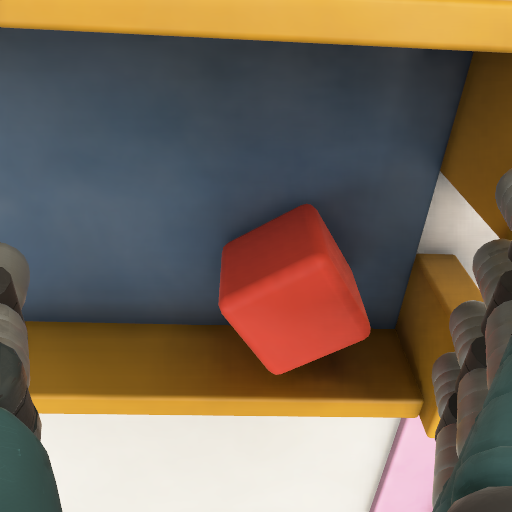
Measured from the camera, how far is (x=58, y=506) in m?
0.081

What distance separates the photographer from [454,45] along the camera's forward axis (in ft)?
0.394

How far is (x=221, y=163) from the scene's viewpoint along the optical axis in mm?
184

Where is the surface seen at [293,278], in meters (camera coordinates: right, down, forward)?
(0.013, 0.008, 0.160)

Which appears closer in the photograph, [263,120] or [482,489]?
[482,489]

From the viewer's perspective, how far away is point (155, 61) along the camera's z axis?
0.162 m

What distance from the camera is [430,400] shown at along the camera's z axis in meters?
0.192

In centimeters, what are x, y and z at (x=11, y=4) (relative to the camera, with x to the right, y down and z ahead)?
(-5.9, -6.1, 11.2)

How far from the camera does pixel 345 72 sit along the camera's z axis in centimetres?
16.6

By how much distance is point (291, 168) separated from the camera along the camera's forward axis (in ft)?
0.608

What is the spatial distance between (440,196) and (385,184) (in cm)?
2.8

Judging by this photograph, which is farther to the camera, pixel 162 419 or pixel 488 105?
pixel 162 419

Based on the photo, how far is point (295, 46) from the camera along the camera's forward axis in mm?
161

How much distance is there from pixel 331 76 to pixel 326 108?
1.1 centimetres

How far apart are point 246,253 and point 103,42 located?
9.0 cm

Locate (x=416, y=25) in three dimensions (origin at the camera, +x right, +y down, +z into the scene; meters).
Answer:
(0.040, -0.058, 0.117)

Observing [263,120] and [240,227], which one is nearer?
[263,120]

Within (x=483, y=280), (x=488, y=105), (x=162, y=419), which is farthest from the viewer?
(x=162, y=419)

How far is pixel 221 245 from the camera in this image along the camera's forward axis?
0.671 ft

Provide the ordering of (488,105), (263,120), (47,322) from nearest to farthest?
(488,105)
(263,120)
(47,322)

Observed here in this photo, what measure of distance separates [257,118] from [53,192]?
8.8cm

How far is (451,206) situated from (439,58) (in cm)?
6.5

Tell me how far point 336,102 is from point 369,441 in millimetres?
215
